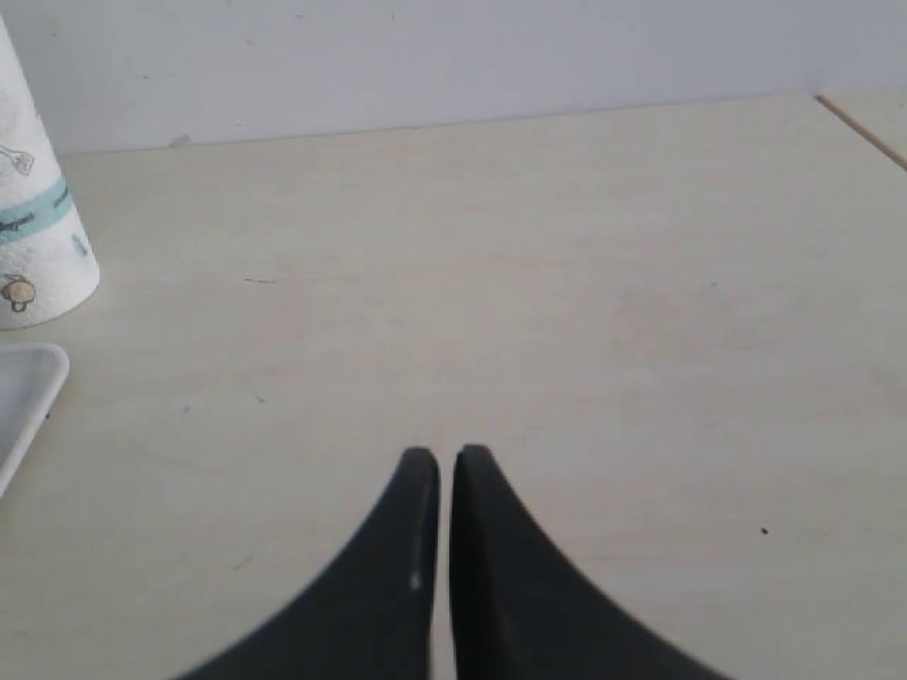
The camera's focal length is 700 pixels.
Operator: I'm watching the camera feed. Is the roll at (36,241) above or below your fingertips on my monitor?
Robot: Above.
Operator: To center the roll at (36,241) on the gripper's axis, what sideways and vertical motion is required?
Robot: Left: 245 mm, then down: 37 mm.
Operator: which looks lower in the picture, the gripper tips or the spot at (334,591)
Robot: The spot at (334,591).
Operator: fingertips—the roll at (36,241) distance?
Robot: 400 mm.
